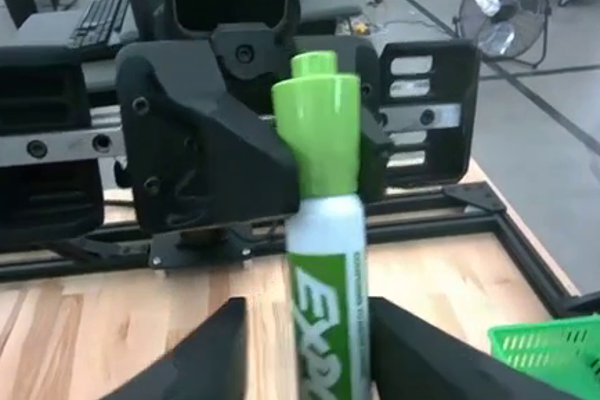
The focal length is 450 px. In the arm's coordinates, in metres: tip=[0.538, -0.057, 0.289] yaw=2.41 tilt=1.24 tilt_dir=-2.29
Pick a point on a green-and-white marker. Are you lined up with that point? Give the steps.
Green-and-white marker: at (318, 96)
Where the gripper would land if lowered vertically: (306, 311)
Offset right in the image: about 0.002 m
Offset up in the image: about 0.015 m
Image right, in the arm's axes = (cos(yaw), sin(yaw)) = (cos(2.41), sin(2.41)) = (-0.744, 0.668)
Image up, in the arm's axes = (-sin(yaw), cos(yaw)) = (-0.668, -0.744)
Move = offset right * image right + offset up * image up = 0.002 * (-0.744, 0.668) + 0.015 * (-0.668, -0.744) = (-0.012, -0.010) m
Target = tip + move = (0.538, -0.057) + (-0.012, -0.010) = (0.526, -0.067) m
Length of the move = sqrt((-0.012)^2 + (-0.010)^2) = 0.016 m
Lined up (within 0.02 m)? 0.016 < 0.02, so yes
